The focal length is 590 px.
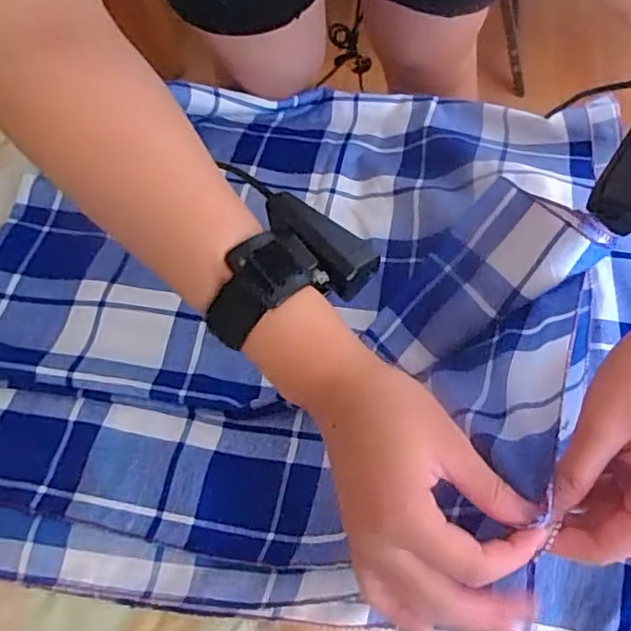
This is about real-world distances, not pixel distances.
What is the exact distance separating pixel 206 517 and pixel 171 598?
0.057 meters

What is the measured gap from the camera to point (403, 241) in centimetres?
54.7

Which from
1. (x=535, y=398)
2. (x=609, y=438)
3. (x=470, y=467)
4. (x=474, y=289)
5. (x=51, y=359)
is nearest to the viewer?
(x=609, y=438)

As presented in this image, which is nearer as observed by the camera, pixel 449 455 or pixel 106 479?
pixel 449 455

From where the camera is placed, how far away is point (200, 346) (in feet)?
1.734

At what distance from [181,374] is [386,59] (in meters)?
0.449

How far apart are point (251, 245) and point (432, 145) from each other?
1.193 feet

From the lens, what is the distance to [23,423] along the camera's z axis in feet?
1.703

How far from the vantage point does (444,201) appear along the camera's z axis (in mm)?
537

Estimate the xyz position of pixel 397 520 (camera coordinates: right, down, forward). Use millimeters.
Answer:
(37, 89, 256)

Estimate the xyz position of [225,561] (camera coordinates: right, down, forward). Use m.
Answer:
(-0.061, 0.178, 0.449)

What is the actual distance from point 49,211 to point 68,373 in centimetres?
19.0

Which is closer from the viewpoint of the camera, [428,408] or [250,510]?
[428,408]

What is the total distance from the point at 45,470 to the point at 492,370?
34.7 centimetres

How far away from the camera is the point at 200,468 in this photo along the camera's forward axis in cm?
47.9

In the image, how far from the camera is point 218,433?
0.492 metres

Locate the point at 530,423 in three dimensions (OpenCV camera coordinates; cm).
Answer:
(12.5, 6.2, 32.5)

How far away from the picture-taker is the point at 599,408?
25.7cm

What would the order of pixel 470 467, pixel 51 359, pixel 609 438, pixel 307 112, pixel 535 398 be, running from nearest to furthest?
1. pixel 609 438
2. pixel 470 467
3. pixel 535 398
4. pixel 51 359
5. pixel 307 112

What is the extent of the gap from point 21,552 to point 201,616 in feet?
0.448

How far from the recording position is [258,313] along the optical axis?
297mm

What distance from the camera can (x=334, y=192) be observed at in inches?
23.35
